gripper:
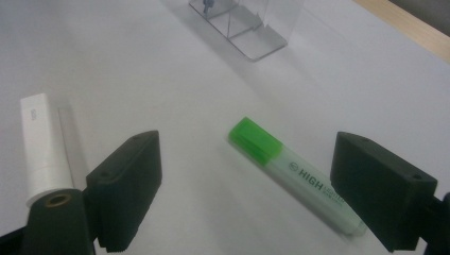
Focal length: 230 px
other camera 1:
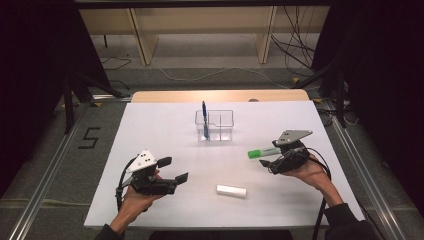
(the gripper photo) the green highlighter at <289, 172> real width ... 2.7 cm
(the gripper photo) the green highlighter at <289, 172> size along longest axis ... 12.2 cm
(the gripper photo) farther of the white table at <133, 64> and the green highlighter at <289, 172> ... the white table
